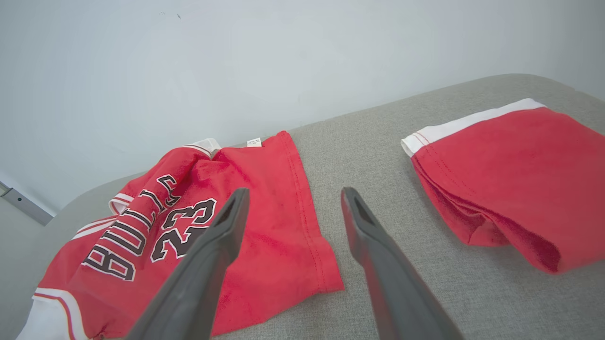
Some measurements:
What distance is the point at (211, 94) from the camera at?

around 55.8 cm

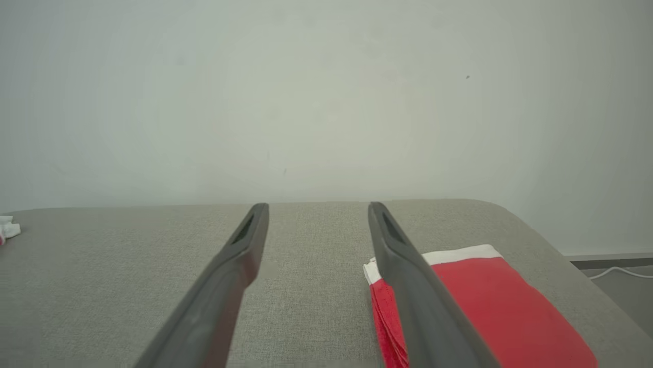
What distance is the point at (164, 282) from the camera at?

around 27.8 cm

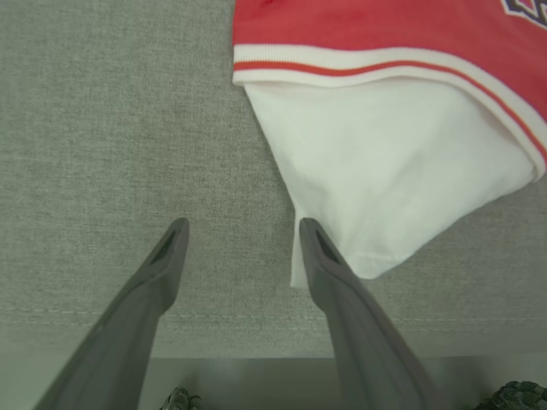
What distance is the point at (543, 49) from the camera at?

around 13.7 cm

